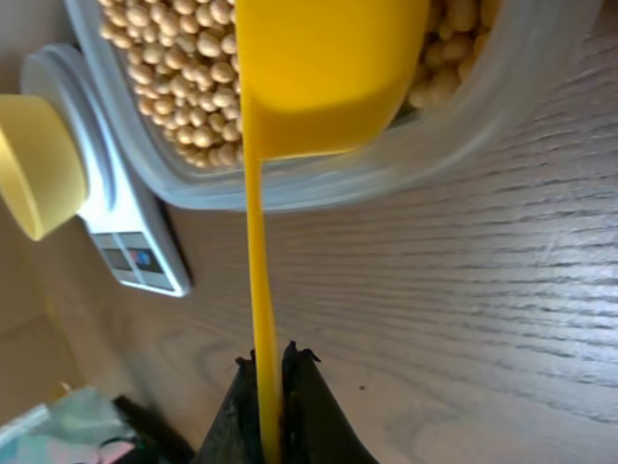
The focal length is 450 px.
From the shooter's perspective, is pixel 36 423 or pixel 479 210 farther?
pixel 36 423

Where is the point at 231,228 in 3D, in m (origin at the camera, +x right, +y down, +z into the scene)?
(-0.050, -0.002, 0.284)

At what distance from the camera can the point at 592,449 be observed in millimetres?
166

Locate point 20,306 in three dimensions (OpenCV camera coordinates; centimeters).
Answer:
(-68.1, 17.6, 99.5)

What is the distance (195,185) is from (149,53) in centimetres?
5.0

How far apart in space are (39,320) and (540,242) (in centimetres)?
115.0

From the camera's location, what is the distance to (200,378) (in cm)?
43.6

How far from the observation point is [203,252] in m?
0.33

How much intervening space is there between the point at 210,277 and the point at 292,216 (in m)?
0.12

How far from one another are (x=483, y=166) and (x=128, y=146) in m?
0.13

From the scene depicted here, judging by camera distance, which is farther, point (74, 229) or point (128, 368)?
point (128, 368)

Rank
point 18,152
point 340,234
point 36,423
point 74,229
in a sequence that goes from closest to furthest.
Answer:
point 340,234, point 18,152, point 74,229, point 36,423

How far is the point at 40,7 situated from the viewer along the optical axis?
1.220 feet

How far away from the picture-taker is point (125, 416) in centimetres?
71.5

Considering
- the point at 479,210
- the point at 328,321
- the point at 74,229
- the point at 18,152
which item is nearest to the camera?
the point at 479,210

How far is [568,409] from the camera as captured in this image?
166mm

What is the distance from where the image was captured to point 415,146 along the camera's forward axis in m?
0.09

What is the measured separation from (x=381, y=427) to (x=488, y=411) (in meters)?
0.07

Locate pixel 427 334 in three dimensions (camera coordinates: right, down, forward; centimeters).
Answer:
(5.1, 4.4, 20.1)

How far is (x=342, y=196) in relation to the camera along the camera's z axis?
106 millimetres

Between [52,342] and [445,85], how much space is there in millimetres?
1184

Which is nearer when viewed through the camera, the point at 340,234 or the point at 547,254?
the point at 547,254

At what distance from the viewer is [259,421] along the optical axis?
0.220 ft
